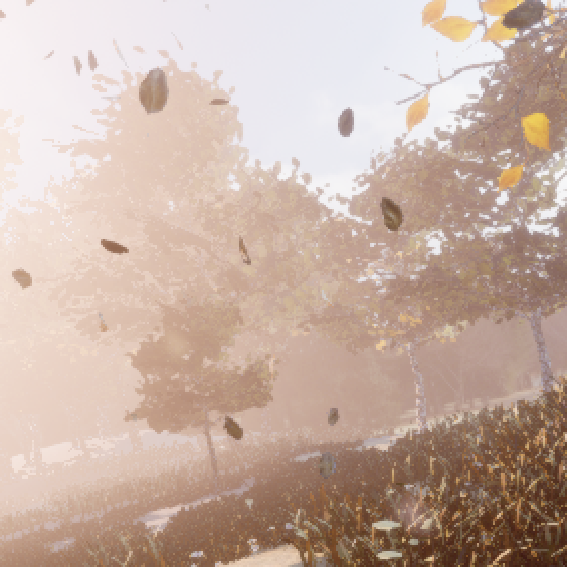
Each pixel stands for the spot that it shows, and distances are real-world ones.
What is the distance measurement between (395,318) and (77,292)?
22.3m

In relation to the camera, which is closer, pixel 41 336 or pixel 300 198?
pixel 300 198

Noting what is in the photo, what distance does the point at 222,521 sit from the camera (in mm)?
18427

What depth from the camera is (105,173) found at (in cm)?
4598

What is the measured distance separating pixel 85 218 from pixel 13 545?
4670 cm

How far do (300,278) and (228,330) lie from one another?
1801 centimetres

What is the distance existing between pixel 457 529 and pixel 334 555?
236cm

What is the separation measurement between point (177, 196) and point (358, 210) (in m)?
12.8

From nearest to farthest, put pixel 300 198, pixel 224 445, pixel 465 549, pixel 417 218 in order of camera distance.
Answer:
pixel 465 549 → pixel 417 218 → pixel 300 198 → pixel 224 445

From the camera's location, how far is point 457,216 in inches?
1526

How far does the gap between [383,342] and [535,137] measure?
4360cm

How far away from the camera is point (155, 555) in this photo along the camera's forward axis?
14.1 m

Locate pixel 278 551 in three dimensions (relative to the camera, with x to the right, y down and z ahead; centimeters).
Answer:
(-11, 621, 1396)

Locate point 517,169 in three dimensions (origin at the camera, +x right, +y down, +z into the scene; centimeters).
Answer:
(445, -202, 1299)

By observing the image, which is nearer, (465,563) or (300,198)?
(465,563)

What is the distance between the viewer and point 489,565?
32.5 feet

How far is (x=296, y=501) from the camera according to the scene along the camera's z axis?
755 inches

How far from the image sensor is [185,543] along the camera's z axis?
16581 millimetres

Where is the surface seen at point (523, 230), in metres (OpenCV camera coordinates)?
(11.35, -2.22, 31.70)

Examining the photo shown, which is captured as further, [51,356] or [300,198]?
[51,356]

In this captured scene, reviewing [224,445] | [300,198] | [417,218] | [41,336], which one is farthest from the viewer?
[224,445]

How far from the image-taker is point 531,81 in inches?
1335

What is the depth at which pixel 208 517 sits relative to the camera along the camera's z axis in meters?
19.7
